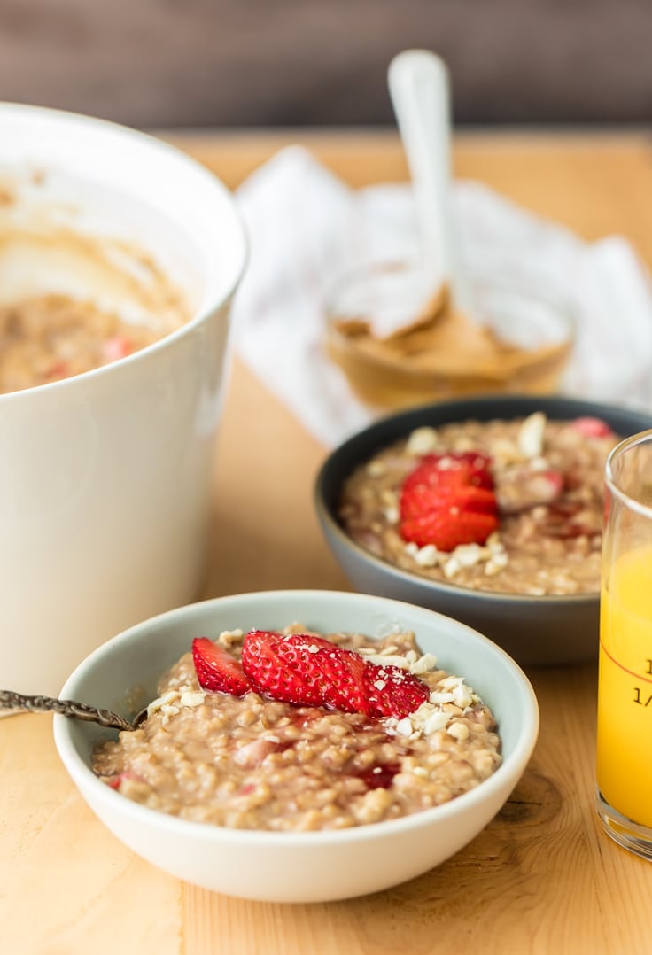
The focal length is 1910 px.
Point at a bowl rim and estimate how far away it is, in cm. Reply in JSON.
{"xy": [293, 837], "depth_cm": 56.0}
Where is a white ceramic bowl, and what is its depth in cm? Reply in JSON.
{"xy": [298, 850], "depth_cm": 56.0}
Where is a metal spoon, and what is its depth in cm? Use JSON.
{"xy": [430, 160], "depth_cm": 91.0}
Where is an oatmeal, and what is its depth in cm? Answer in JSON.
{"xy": [305, 741], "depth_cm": 60.7}
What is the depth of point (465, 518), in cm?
71.9
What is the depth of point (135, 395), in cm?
66.0
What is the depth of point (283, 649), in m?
0.632
